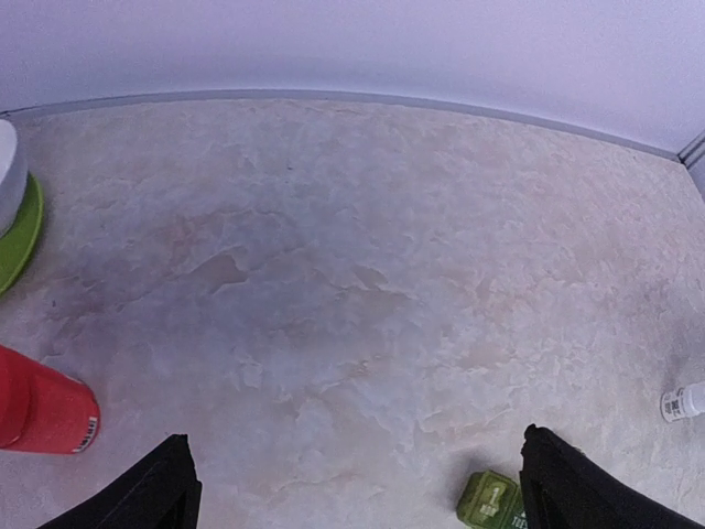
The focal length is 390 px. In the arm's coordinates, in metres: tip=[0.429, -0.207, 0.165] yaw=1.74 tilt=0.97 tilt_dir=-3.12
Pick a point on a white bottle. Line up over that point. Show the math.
White bottle: at (681, 399)
Going straight down, the gripper lands at: (307, 457)
Offset right in the picture ≈ 0.353 m
Offset up in the picture ≈ 0.008 m
Picture right, in the arm's axes = (cos(yaw), sin(yaw)) = (cos(1.74), sin(1.74)) = (-0.168, 0.986)
Picture up, in the arm's axes = (-sin(yaw), cos(yaw)) = (-0.986, -0.168)
Move = offset right × picture right + offset up × picture up = 0.353 × (-0.168, 0.986) + 0.008 × (-0.986, -0.168) = (-0.067, 0.347) m
Target = tip + move = (0.429, -0.207) + (-0.067, 0.347) = (0.362, 0.140) m
Length of the move = √((-0.067)² + 0.347²) = 0.353 m
Lined up to begin with (within 0.02 m)? 0.353 ≥ 0.02, so no
